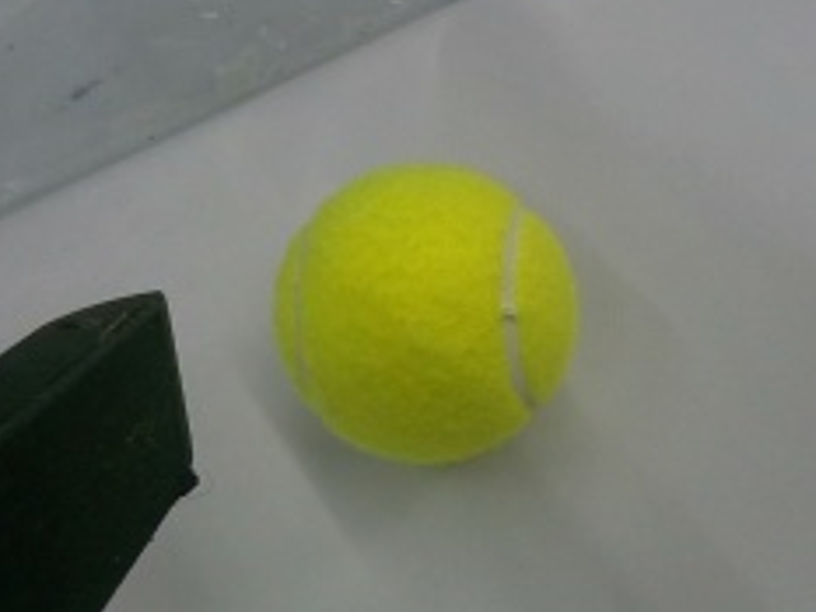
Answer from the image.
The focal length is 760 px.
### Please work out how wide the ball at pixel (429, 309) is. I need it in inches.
2.3 inches, roughly.

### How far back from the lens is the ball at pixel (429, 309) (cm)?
It's about 14.3 centimeters away.

